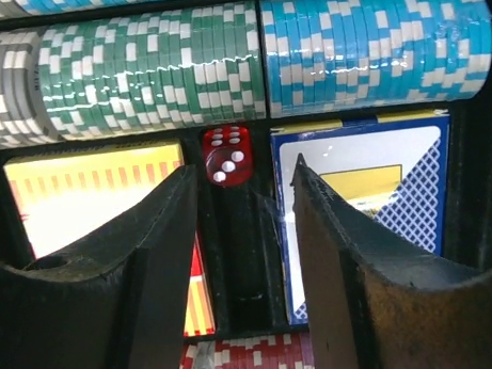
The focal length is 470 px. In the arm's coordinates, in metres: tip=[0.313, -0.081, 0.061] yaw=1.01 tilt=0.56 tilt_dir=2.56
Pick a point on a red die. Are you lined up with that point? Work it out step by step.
Red die: at (225, 141)
Spot straight below the gripper: (242, 173)
Offset right in the image ≈ -0.007 m
Offset up in the image ≈ 0.012 m
Image right, in the arm's axes = (cos(yaw), sin(yaw)) = (cos(1.01), sin(1.01)) = (0.532, 0.847)
Image up, in the arm's axes = (-sin(yaw), cos(yaw)) = (-0.847, 0.532)
Move = offset right · image right + offset up · image up = -0.007 · (0.532, 0.847) + 0.012 · (-0.847, 0.532) = (-0.014, 0.000) m
Goal = tip + move = (0.313, -0.081) + (-0.014, 0.000) = (0.299, -0.081) m
Length of the move = √((-0.014)² + 0.000²) = 0.014 m
Lined up (within 0.02 m)? 0.014 < 0.02, so yes
